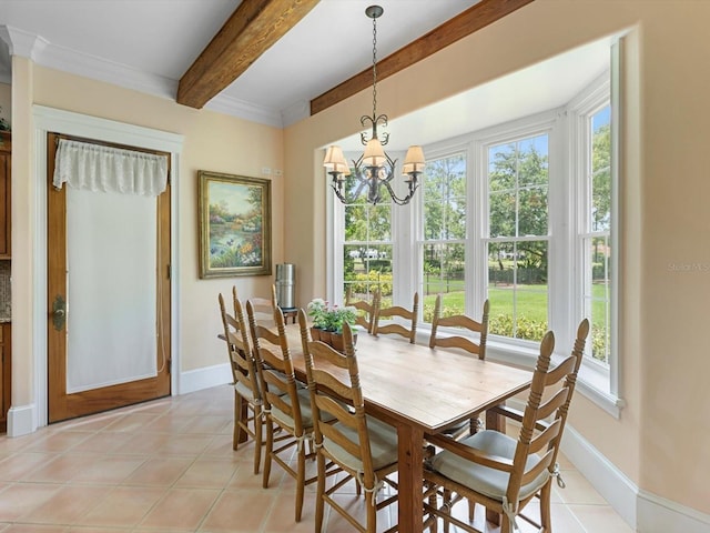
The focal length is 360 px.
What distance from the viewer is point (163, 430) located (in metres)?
2.87

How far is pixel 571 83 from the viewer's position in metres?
2.38

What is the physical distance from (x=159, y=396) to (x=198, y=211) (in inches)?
72.2

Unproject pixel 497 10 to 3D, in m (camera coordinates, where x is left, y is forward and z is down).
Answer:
(-0.90, 2.30, -1.62)

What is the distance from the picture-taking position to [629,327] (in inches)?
73.0

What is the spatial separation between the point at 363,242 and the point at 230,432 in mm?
2196

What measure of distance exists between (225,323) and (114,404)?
1.74m

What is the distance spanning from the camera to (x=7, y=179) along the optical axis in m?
2.75

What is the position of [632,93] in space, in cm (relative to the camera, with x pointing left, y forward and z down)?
(-139, 182, -86)

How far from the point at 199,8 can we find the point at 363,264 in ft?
8.39

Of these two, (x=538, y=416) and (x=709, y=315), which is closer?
(x=538, y=416)

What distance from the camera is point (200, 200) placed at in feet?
12.0

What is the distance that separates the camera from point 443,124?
3121mm

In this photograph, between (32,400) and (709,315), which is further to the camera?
(32,400)

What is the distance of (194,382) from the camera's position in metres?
3.67

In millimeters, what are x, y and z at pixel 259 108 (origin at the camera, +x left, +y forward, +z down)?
(1052, 3988, -1733)

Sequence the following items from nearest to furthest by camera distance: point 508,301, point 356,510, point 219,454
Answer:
point 356,510 < point 219,454 < point 508,301

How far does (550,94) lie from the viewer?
2549mm

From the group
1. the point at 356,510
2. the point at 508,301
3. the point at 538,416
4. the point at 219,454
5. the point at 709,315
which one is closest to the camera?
the point at 538,416

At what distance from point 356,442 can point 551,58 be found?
2.35 m

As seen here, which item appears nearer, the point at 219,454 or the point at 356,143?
the point at 219,454

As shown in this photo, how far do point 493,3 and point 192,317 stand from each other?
3.58 metres

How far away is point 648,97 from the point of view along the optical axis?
175 centimetres
